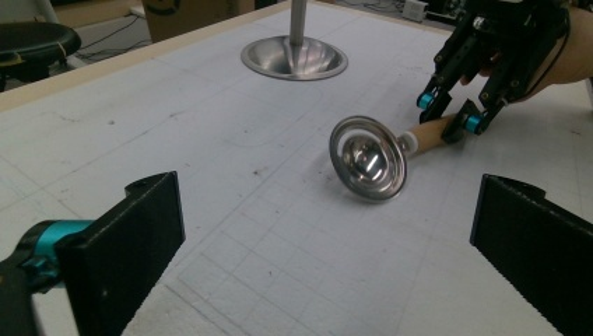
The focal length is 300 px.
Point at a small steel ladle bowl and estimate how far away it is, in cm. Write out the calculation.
Pixel: (367, 157)
Edges: (348, 118), (388, 198)
Apparent size = √((388 - 348)² + (198 - 118)²) = 89 px
True size ≈ 7.3 cm
Depth = focal length × true size / apparent size = 300 × 7.3 / 89 = 24.6 cm
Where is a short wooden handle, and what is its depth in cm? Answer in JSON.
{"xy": [428, 136], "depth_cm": 27.0}
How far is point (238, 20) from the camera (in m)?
0.560
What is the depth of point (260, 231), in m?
0.203
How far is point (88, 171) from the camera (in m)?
0.233
